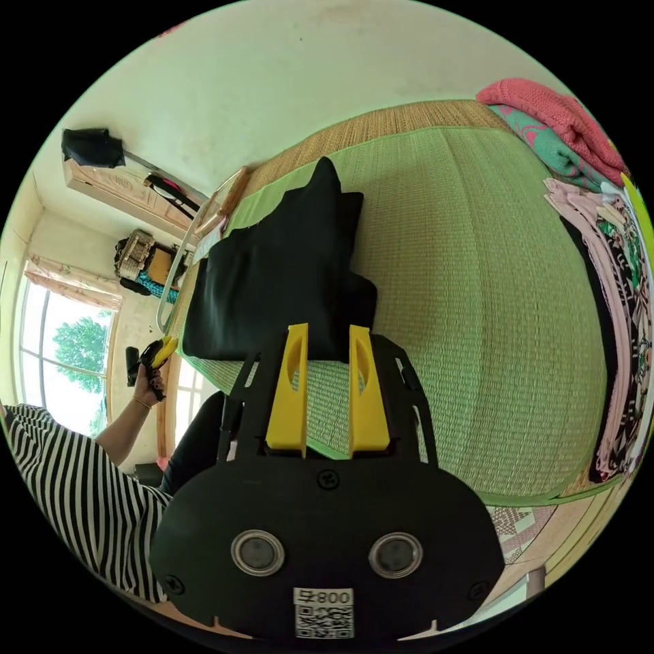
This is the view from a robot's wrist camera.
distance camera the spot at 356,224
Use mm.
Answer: Looks like 399 mm.
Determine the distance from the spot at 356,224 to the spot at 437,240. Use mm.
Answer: About 187 mm, straight-line.
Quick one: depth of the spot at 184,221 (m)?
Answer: About 1.803 m.
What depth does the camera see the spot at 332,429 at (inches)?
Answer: About 12.9 in.
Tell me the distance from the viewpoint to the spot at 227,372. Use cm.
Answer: 51.0 cm, roughly.
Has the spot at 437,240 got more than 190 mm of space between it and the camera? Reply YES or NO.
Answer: YES.
